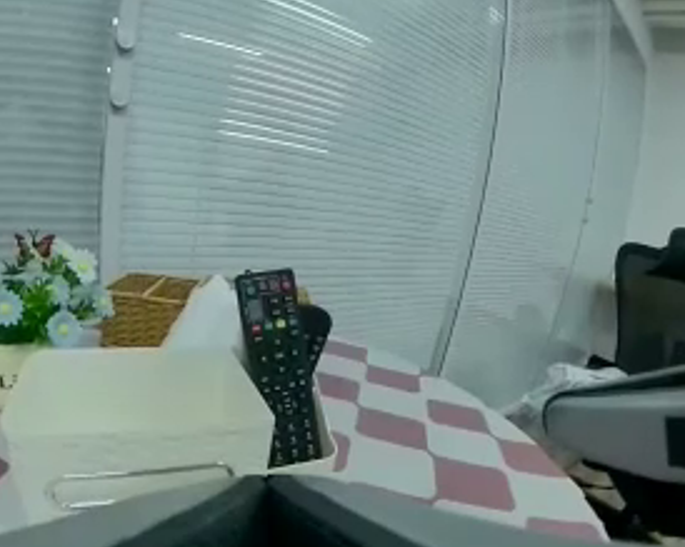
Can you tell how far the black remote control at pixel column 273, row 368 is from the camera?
Roughly 290mm.
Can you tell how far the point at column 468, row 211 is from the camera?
Roughly 1221mm.
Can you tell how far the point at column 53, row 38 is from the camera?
Roughly 434mm.
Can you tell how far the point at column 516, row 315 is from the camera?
Roughly 1678mm.
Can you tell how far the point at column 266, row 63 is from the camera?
Roughly 675mm.
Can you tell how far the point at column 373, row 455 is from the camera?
Roughly 380mm.
